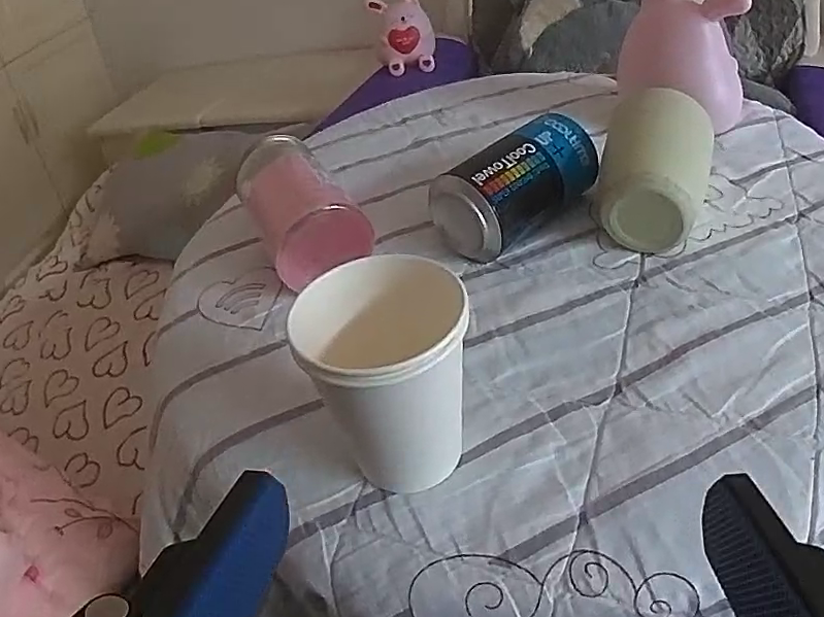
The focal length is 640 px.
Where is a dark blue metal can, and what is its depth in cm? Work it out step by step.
Location: (514, 184)
Edges: (489, 145), (540, 223)
Apparent size = √((540 − 489)² + (223 − 145)²) = 93 px
Actual size ≈ 5.9 cm
Depth = focal length × actual size / apparent size = 640 × 5.9 / 93 = 40.6 cm
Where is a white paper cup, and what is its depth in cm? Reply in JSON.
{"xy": [391, 366], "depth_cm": 22.4}
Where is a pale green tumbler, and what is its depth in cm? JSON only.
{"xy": [656, 175], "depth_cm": 36.3}
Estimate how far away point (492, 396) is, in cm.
32.4
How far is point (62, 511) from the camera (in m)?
0.59
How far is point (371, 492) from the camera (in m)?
0.29
